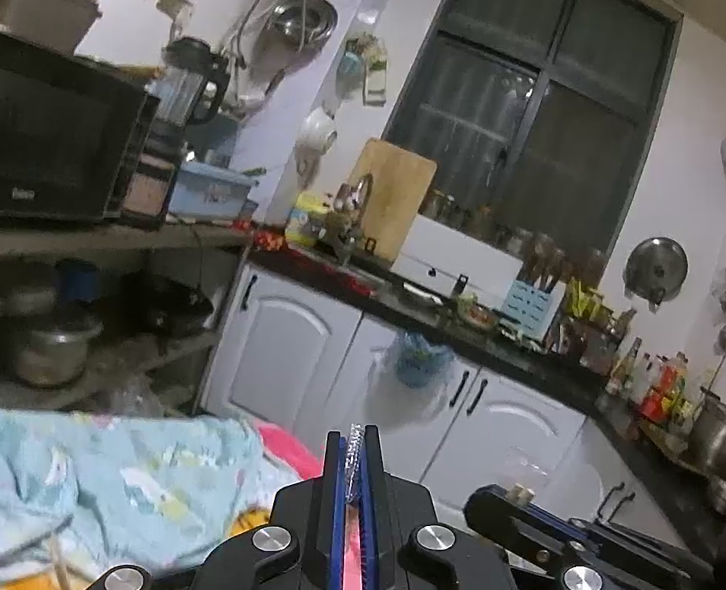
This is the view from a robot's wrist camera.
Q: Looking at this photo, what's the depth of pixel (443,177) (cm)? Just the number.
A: 210.6
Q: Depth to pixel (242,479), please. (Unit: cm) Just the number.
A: 60.1
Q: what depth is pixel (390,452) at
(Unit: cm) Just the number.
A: 151.9
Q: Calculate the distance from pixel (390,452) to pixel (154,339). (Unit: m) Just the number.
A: 0.846
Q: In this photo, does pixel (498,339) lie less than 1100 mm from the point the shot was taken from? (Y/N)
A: N
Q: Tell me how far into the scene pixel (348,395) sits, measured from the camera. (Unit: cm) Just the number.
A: 151.7
